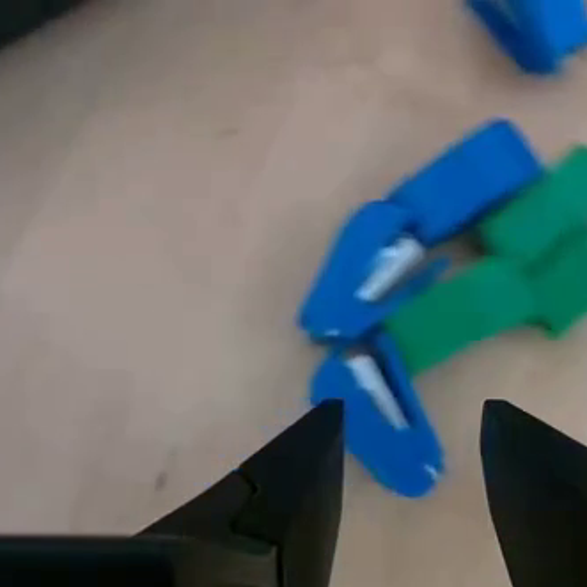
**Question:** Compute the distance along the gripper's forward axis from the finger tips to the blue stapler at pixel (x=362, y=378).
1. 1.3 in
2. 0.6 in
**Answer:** 1.

